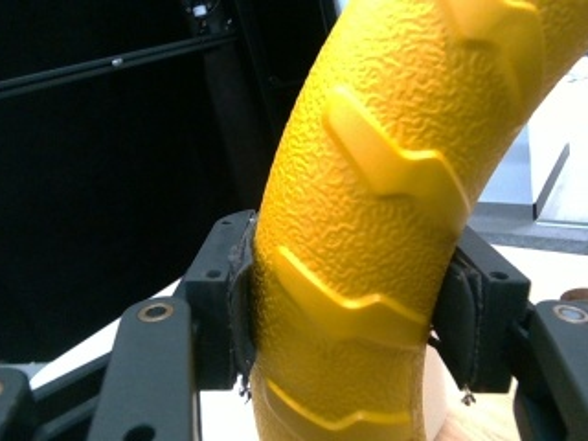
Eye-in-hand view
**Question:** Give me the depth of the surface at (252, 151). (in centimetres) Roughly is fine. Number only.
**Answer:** 170

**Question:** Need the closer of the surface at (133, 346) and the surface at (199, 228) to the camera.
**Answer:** surface at (133, 346)

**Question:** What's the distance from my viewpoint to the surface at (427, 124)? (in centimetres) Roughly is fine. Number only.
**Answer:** 6

